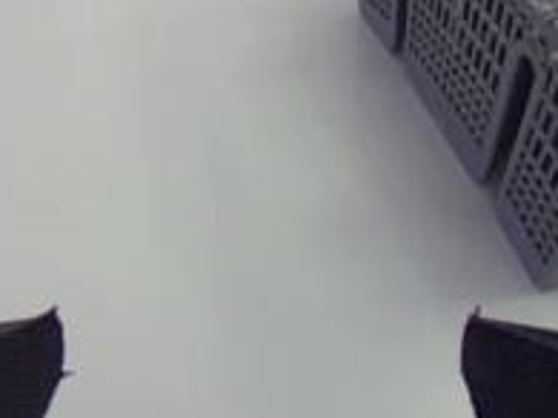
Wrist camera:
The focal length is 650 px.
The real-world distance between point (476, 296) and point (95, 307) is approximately 7 in.
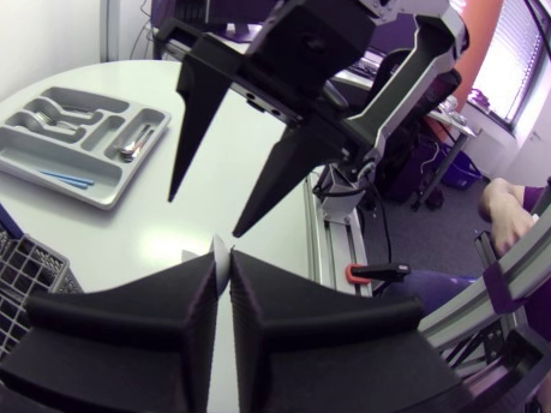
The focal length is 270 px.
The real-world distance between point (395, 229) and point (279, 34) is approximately 68 in.
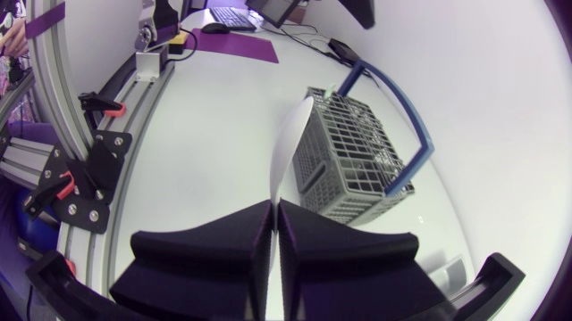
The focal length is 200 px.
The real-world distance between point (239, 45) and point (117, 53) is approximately 66 in.
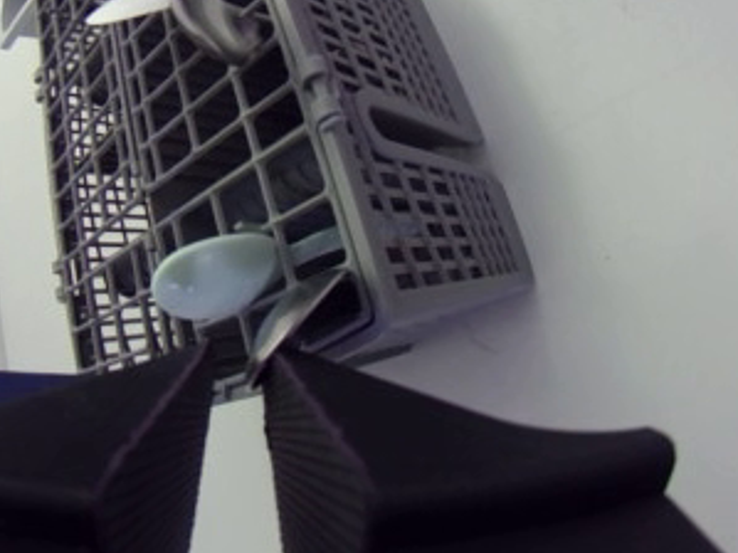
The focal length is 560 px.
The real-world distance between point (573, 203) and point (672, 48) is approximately 3 in.
